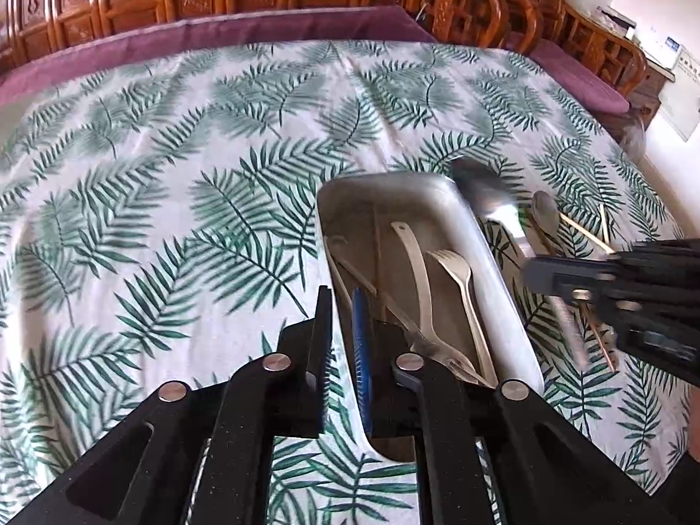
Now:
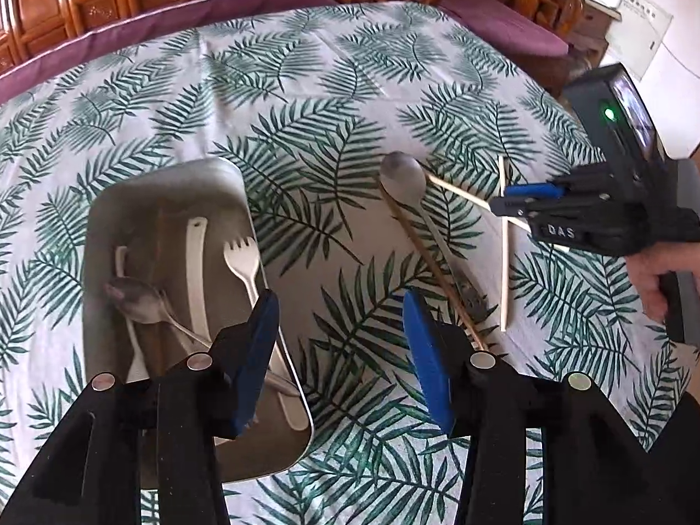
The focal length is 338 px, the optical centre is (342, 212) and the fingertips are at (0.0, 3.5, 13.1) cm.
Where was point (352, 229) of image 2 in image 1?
[516, 248]
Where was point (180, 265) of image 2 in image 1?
[398, 265]
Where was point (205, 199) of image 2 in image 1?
[408, 208]
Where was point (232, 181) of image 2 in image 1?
[443, 196]
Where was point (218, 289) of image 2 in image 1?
[432, 288]
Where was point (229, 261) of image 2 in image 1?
[445, 265]
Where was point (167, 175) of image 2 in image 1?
[387, 180]
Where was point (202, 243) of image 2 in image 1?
[418, 246]
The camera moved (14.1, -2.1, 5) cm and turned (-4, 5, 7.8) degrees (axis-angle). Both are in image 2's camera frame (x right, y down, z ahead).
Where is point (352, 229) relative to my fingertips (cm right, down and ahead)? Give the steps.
In image 1: (516, 248)
Lens distortion: too large to triangulate
Depth ≈ 27.2 cm
Right of the camera = (x − centre x) × depth ÷ focal length = (352 − 342) × 27.2 ÷ 338 = 0.8 cm
Down from the camera = (y − centre y) × depth ÷ focal length = (229 − 212) × 27.2 ÷ 338 = 1.4 cm
From the fingertips = (right, down, depth) − fingertips = (0.8, 1.4, 27.2) − (0.0, 3.5, 13.1) = (0.8, -2.1, 14.1) cm
Would the fingertips close on that exact spot? no
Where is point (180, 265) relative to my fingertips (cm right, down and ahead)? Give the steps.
In image 1: (398, 265)
Lens distortion: too large to triangulate
Depth ≈ 23.2 cm
Right of the camera ≈ -12.3 cm
Down from the camera ≈ 3.9 cm
From the fingertips = (right, down, depth) − fingertips = (-12.3, 3.9, 23.2) − (0.0, 3.5, 13.1) = (-12.3, 0.4, 10.1) cm
Would the fingertips close on that exact spot? no
